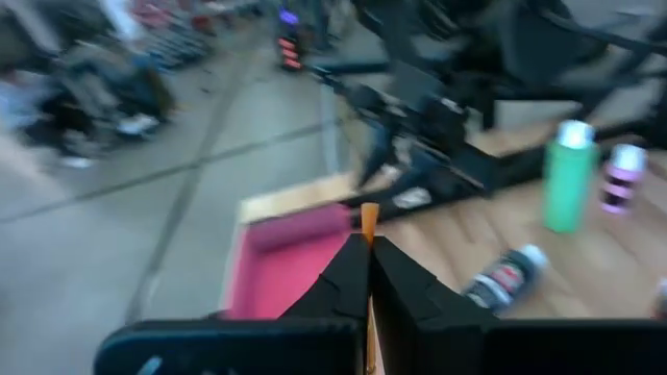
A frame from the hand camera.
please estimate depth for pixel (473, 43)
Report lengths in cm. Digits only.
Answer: 31.1
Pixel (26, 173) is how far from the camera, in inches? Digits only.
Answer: 146.1
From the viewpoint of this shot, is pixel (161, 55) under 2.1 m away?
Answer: no
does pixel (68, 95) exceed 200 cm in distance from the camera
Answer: yes
